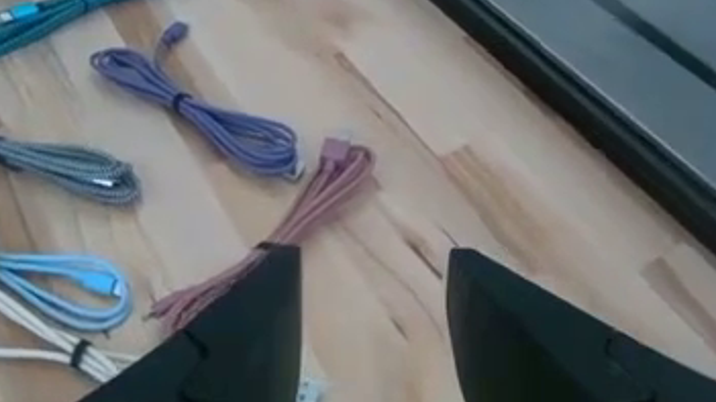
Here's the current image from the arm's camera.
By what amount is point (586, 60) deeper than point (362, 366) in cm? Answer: 156.9
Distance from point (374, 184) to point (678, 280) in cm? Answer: 17.2
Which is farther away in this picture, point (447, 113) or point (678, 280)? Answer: point (447, 113)
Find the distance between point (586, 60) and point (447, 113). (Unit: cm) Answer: 159.9
